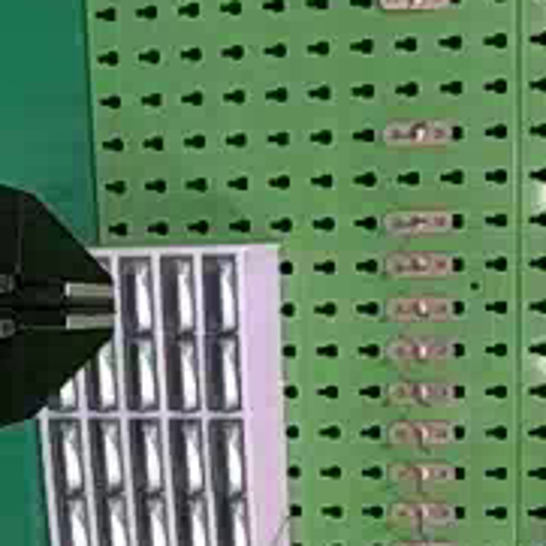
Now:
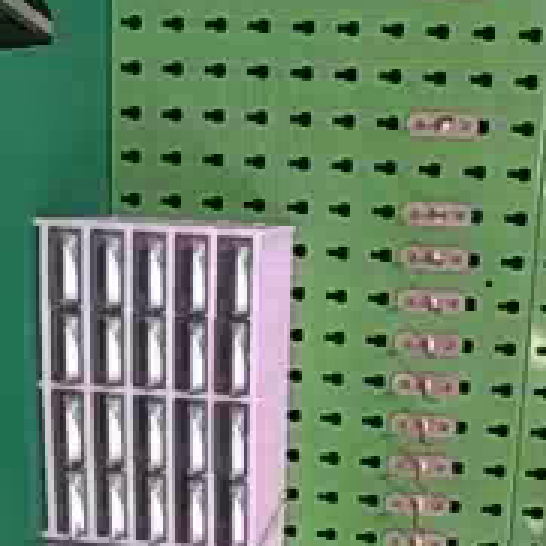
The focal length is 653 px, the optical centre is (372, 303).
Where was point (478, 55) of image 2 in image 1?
[446, 64]
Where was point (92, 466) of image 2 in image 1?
[91, 492]
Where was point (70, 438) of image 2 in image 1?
[69, 467]
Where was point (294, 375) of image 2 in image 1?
[289, 391]
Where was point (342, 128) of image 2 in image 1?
[319, 144]
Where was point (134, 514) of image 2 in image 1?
[136, 538]
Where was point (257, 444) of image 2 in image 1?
[254, 459]
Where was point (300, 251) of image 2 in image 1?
[287, 268]
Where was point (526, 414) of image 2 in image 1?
[523, 414]
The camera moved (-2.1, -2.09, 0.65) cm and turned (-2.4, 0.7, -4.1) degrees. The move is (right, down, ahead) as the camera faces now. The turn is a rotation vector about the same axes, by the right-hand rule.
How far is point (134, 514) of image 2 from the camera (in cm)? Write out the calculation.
In image 1: (136, 538)
Lens distortion: small
With the camera's turn undone = (136, 538) rotated by (2.4, -0.7, 4.1) degrees = (115, 491)
Parallax in y = 491 - 514 = -23 px
Pixels from centre = 491 - 303 = 188 px
Depth = (focal length × move down - pixels from centre × move ahead) / parallax = (653 × (-2.09) - 188 × 0.65) / (-23) = (-1364.77 - 122.2) / (-23) = -1486.97 / (-23) = 64.7 cm
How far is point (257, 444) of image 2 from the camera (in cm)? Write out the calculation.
In image 1: (254, 459)
Lens distortion: small
With the camera's turn undone = (254, 459) rotated by (2.4, -0.7, 4.1) degrees = (237, 422)
Parallax in y = 422 - 444 = -22 px
Pixels from centre = 422 - 303 = 119 px
Depth = (focal length × move down - pixels from centre × move ahead) / parallax = (653 × (-2.09) - 119 × 0.65) / (-22) = (-1364.77 - 77.35) / (-22) = -1442.12 / (-22) = 65.6 cm
